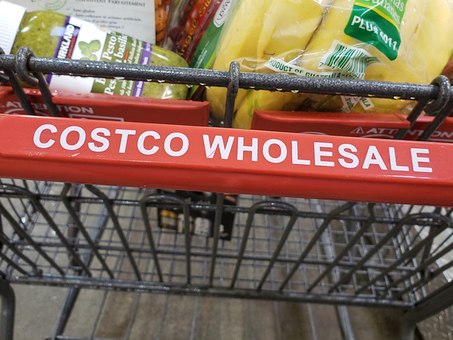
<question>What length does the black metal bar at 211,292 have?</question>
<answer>Probably 37.2 centimeters.</answer>
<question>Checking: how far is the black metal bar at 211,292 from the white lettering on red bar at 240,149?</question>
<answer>I'd say 23.2 centimeters.</answer>
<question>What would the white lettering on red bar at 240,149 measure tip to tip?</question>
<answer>Roughly 20.4 centimeters.</answer>
